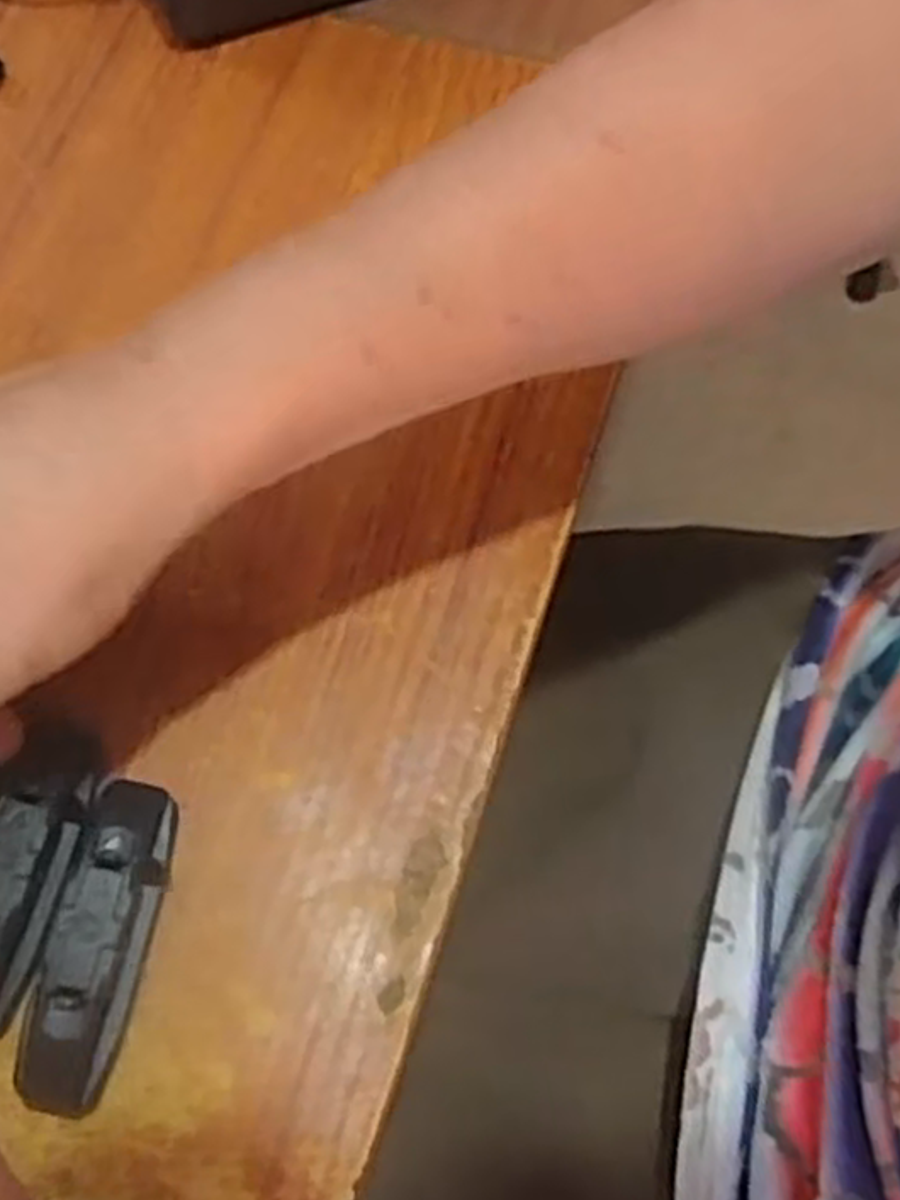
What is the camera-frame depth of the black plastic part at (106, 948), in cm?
28.0
